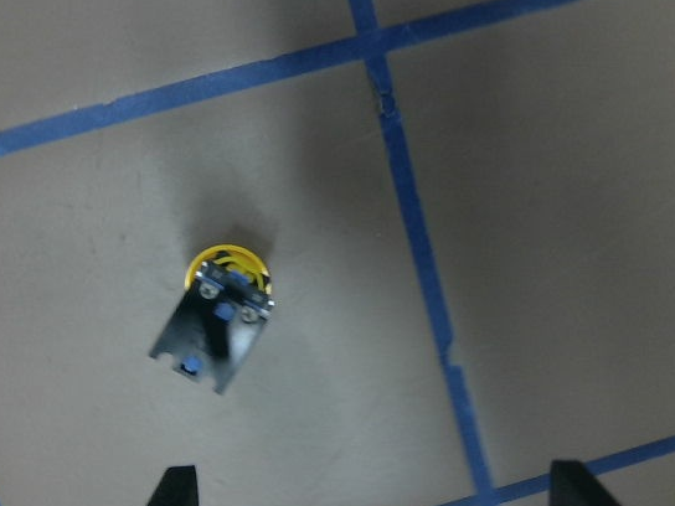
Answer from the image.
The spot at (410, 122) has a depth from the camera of 10 inches.
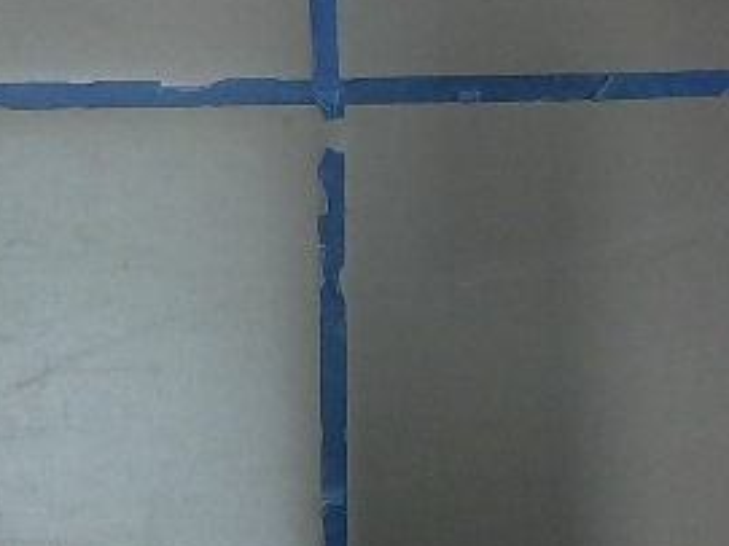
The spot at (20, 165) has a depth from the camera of 18 inches.
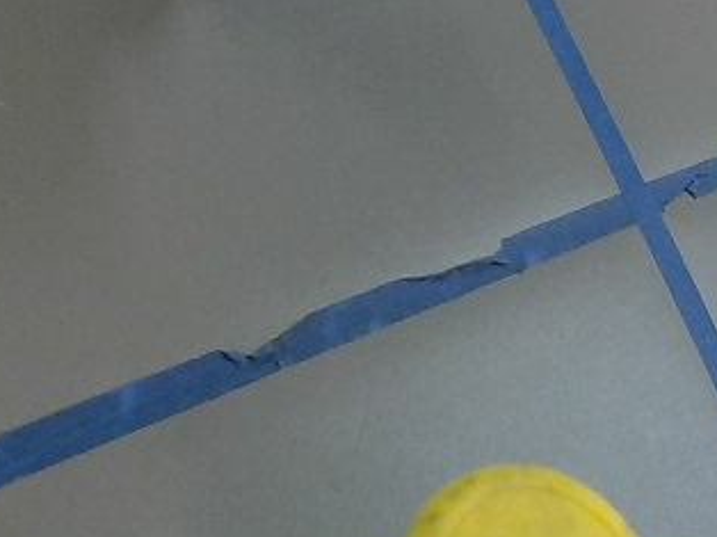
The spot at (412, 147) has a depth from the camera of 11 inches.
